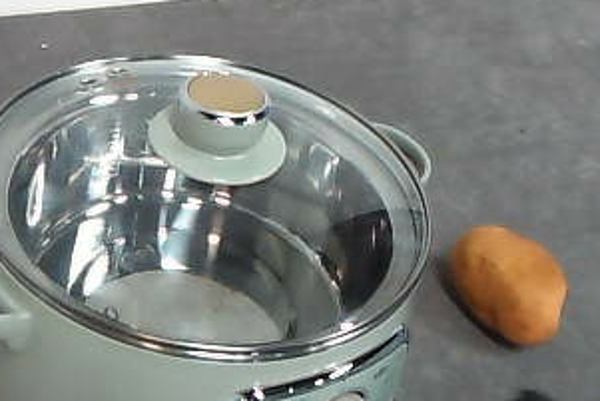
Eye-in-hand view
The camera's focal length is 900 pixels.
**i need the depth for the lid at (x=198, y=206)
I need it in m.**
0.576 m from the camera.

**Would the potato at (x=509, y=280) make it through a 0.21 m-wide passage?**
Yes

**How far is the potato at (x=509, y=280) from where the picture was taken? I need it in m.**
0.595 m or so.

